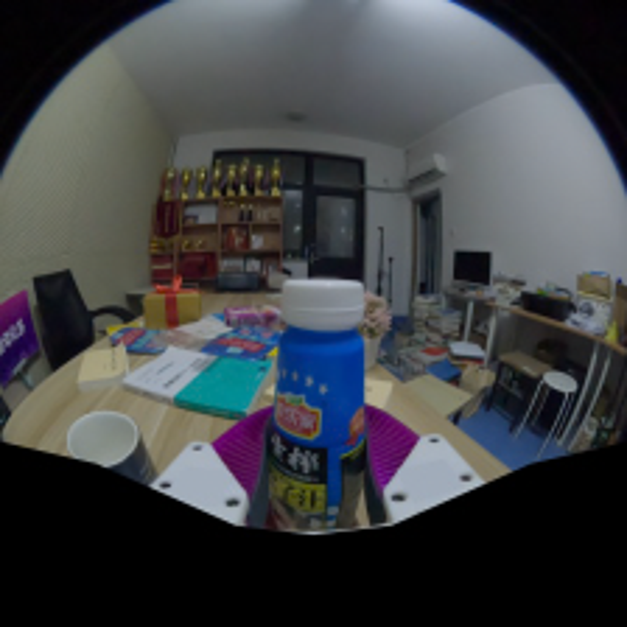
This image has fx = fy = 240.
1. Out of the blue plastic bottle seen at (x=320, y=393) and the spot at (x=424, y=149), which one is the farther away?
The spot at (x=424, y=149)
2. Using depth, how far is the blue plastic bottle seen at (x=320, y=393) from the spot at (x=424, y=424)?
Approximately 29.9 centimetres
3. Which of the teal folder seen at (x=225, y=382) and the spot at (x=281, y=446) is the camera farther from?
The teal folder seen at (x=225, y=382)
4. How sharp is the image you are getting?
Rather soft and low-resolution
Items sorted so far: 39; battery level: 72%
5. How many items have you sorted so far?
39 items
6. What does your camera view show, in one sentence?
A blue bottle with a white cap stands right in front of the gripper, at a wooden table in a cluttered office with trophies along the back.
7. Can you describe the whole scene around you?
I'm looking through a wide fisheye view at a wooden table holding a blue bottle, a cup, books and a gold gift box with a red ribbon. Behind it are shelves topped with gold trophies and a dark-framed door. On the right, a desk with a monitor stands near a white stool and piles of books.
